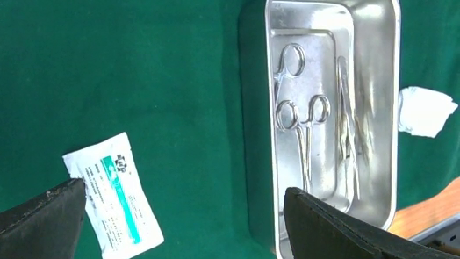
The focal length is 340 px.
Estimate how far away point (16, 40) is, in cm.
21.2
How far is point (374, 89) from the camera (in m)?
0.342
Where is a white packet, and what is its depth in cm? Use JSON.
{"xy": [121, 216], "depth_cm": 25.6}
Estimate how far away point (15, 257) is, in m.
0.090
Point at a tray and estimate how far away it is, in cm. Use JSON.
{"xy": [338, 25], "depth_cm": 33.8}
